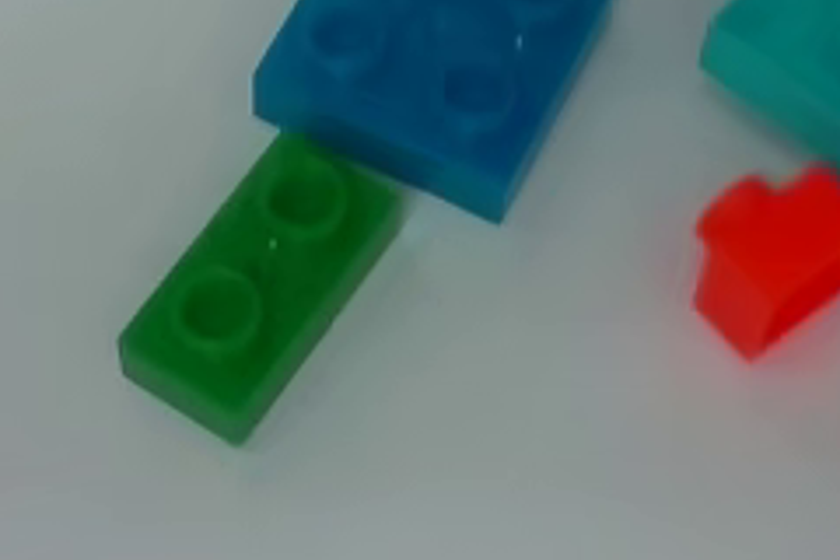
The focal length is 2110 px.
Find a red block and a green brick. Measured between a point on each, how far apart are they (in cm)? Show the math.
Red block: pixel (789, 250), depth ≈ 21.7 cm
Green brick: pixel (299, 236), depth ≈ 22.5 cm
Gap across the image ≈ 5.0 cm
Depth gap = 22.5 - 21.7 = 0.8 cm
Distance = √(gap across the image² + depth gap²) = √(5.0² + 0.8²) = 5.1 cm
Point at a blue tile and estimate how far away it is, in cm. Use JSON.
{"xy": [428, 50], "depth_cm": 23.8}
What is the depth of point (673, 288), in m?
0.234
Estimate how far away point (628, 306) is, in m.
0.232
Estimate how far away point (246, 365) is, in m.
0.220
